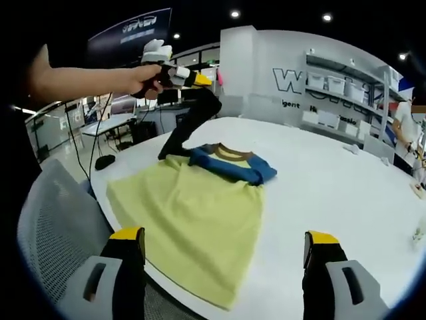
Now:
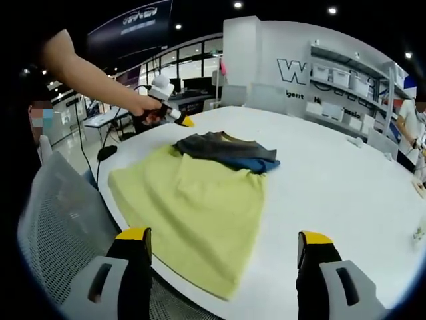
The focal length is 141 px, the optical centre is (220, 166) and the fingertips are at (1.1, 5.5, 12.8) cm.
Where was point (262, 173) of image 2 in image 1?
[259, 185]
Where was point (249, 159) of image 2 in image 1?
[246, 171]
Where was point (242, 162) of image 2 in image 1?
[239, 173]
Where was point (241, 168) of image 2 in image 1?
[239, 180]
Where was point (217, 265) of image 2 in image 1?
[216, 276]
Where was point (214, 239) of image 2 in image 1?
[213, 250]
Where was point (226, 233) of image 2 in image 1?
[225, 245]
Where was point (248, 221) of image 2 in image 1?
[246, 232]
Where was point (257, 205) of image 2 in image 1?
[255, 216]
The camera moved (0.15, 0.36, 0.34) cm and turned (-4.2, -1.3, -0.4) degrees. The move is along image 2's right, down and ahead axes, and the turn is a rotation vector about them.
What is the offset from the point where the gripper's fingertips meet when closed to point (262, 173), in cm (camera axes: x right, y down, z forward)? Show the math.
Same point in image 1: (259, 185)
Lens distortion: small
Without the rotation = (259, 185) rotated by (4.2, 1.3, 0.4) degrees = (262, 175)
Shift in y = 175 − 173 = 2 px, too small to triangulate
Estimated depth ≈ 30.8 cm
Right of the camera ≈ 9.4 cm
Down from the camera ≈ 1.6 cm
Offset = (right, down, depth) − fingertips = (9.4, 1.6, 30.8) − (1.1, 5.5, 12.8) = (8.3, -3.9, 18.0) cm
Between the fingers? no
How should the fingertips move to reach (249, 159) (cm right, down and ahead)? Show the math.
Same point in image 1: (246, 171)
Lens distortion: small
Without the rotation = (246, 171) rotated by (4.2, 1.3, 0.4) degrees = (249, 161)
Shift in y = 161 − 159 = 2 px, too small to triangulate
Estimated depth ≈ 33.5 cm
Right of the camera = (x − centre x) × depth / focal length = (249 − 220) × 33.5 / 141 = 6.9 cm
Down from the camera = (y − centre y) × depth / focal length = (159 − 166) × 33.5 / 141 = -1.7 cm
Offset = (right, down, depth) − fingertips = (6.9, -1.7, 33.5) − (1.1, 5.5, 12.8) = (5.8, -7.2, 20.7) cm
Between the fingers? no
